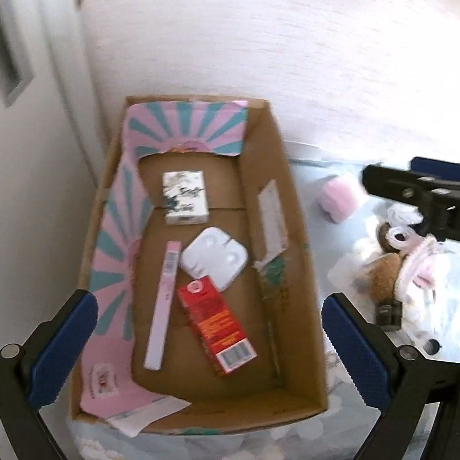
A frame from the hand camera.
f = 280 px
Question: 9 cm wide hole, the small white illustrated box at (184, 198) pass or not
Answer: Yes

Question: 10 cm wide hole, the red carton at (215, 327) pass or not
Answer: Yes

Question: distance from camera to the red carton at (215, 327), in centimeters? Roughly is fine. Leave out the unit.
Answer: 27

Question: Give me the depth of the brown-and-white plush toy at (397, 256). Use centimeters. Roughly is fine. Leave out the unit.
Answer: 33

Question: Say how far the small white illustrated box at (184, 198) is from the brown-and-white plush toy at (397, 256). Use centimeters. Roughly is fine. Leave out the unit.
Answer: 32

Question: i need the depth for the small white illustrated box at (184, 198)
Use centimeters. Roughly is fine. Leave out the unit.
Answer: 37

